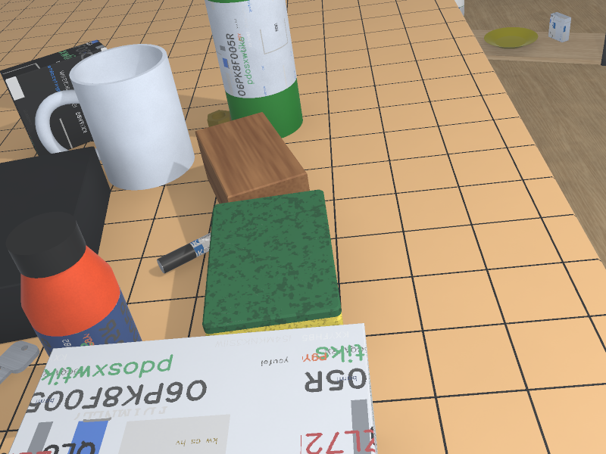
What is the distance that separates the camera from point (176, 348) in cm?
25.3

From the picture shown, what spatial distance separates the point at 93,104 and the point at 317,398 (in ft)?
1.02

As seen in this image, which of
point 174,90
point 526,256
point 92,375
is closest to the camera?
point 92,375

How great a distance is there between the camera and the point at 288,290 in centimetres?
32.1

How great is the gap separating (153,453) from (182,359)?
0.04 m

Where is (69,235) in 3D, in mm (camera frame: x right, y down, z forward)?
(-99, 4, 271)

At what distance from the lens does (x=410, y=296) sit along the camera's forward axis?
36.3 centimetres

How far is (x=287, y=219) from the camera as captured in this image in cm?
36.9

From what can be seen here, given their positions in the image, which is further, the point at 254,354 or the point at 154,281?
the point at 154,281

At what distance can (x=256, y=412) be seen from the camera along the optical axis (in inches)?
8.82

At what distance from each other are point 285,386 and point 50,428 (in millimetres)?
86

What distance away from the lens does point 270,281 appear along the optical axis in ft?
1.08

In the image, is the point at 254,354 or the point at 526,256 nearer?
the point at 254,354

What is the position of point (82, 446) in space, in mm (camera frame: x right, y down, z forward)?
(-76, 76, 222)

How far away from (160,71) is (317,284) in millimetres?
222

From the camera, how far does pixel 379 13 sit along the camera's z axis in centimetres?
72.3

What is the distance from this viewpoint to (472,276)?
369mm
